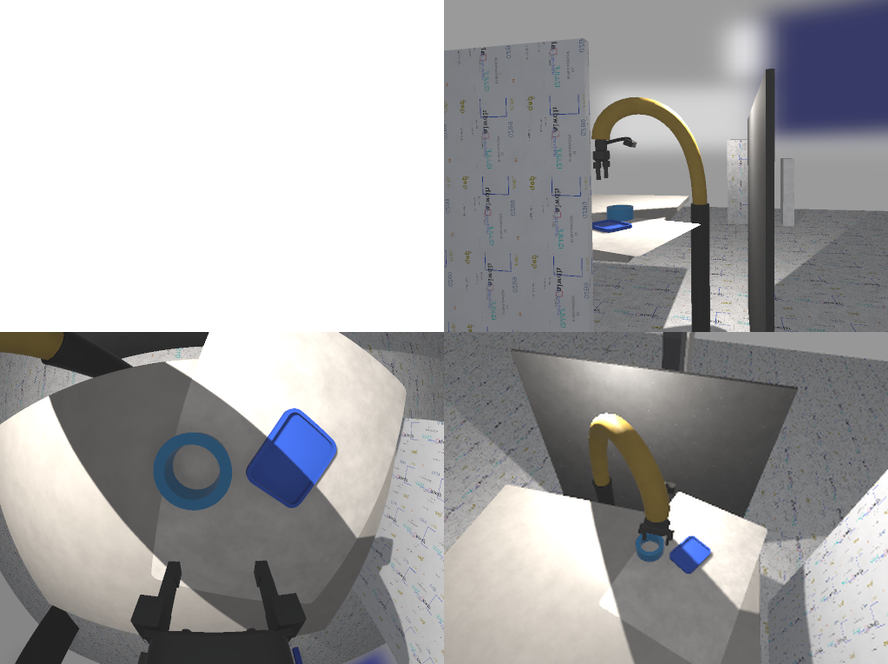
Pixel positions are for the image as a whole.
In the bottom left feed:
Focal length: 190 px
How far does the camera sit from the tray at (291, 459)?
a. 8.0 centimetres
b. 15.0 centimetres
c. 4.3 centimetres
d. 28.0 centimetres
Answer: d. 28.0 centimetres
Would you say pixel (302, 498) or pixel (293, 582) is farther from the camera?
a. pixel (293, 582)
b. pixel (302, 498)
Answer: a. pixel (293, 582)
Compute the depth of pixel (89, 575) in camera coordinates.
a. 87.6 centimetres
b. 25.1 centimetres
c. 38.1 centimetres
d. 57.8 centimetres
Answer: c. 38.1 centimetres
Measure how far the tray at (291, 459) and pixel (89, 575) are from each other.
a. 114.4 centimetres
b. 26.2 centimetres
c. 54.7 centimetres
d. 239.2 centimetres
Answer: c. 54.7 centimetres
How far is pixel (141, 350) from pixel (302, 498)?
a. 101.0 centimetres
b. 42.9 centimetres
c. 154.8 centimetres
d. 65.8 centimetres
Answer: a. 101.0 centimetres
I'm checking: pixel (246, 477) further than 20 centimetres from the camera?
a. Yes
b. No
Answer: a. Yes
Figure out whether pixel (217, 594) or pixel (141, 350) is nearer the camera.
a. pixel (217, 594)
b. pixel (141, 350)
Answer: a. pixel (217, 594)
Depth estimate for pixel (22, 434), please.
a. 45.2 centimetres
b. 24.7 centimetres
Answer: b. 24.7 centimetres
